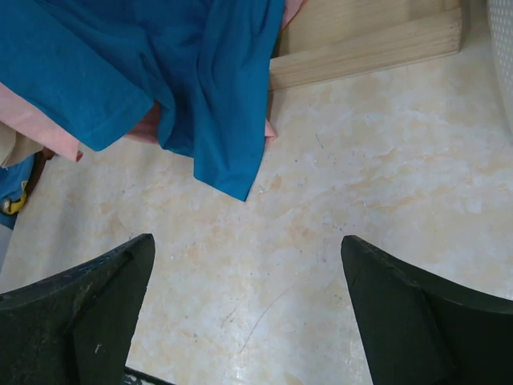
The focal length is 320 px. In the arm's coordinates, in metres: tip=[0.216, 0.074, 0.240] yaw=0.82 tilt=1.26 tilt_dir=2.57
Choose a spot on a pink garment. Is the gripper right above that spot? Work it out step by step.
Pink garment: at (20, 115)
Going straight down, the gripper lands at: (354, 276)
Error right in the picture: about -0.268 m
Error up in the picture: about 0.149 m
Picture right, in the arm's axes = (cos(yaw), sin(yaw)) = (cos(0.82), sin(0.82)) = (0.682, 0.731)
Picture up, in the arm's axes = (-sin(yaw), cos(yaw)) = (-0.731, 0.682)
Move = error right * picture right + error up * picture up = -0.268 * (0.682, 0.731) + 0.149 * (-0.731, 0.682) = (-0.292, -0.094) m
Target = tip + move = (0.216, 0.074) + (-0.292, -0.094) = (-0.076, -0.020) m
Distance to move = sqrt((-0.292)^2 + (-0.094)^2) = 0.307 m
Lined up (within 0.02 m)? 0.307 >= 0.02, so no
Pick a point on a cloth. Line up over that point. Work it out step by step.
Cloth: at (91, 62)
Going straight down, the gripper lands at: (354, 276)
Error right in the picture: about -0.153 m
Error up in the picture: about 0.164 m
Picture right, in the arm's axes = (cos(yaw), sin(yaw)) = (cos(0.82), sin(0.82)) = (0.682, 0.731)
Picture up, in the arm's axes = (-sin(yaw), cos(yaw)) = (-0.731, 0.682)
Move = error right * picture right + error up * picture up = -0.153 * (0.682, 0.731) + 0.164 * (-0.731, 0.682) = (-0.224, 0.000) m
Target = tip + move = (0.216, 0.074) + (-0.224, 0.000) = (-0.008, 0.074) m
Distance to move = sqrt((-0.224)^2 + 0.000^2) = 0.224 m
Lined up to begin with (within 0.02 m)? 0.224 >= 0.02, so no
